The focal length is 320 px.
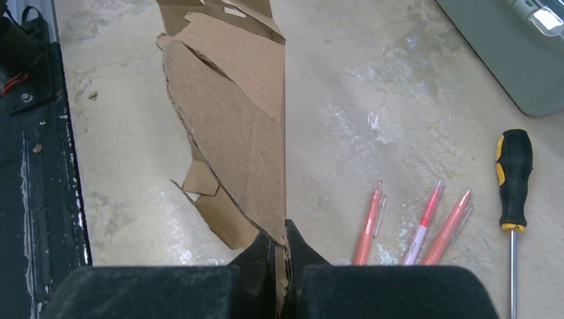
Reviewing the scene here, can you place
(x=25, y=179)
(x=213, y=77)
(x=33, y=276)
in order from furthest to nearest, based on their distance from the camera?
(x=25, y=179) → (x=33, y=276) → (x=213, y=77)

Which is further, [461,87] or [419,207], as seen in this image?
[461,87]

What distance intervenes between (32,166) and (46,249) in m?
0.12

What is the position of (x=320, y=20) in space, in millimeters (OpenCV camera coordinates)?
(55, -199, 451)

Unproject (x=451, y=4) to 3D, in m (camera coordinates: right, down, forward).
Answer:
(0.211, -0.194, 0.391)

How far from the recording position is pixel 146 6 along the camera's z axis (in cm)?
53.1

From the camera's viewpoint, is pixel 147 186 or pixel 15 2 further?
pixel 15 2

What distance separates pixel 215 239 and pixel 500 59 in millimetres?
363

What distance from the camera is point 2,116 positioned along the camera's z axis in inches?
18.13

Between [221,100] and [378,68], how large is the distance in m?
0.34

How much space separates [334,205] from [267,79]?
227mm

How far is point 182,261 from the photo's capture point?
333 millimetres

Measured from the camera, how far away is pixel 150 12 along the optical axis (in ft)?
1.72

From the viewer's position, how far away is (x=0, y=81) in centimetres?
48.4

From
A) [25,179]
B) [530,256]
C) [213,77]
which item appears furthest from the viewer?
[25,179]

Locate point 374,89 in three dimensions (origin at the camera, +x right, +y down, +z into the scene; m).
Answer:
(0.113, -0.085, 0.386)

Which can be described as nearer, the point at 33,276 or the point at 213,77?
the point at 213,77

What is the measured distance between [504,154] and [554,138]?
73 mm

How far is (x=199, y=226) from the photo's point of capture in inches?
13.62

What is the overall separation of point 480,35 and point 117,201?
1.521ft

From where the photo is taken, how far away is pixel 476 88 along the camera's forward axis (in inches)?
14.35

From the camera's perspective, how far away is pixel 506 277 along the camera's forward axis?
27.8 centimetres

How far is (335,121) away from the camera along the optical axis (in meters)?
0.38
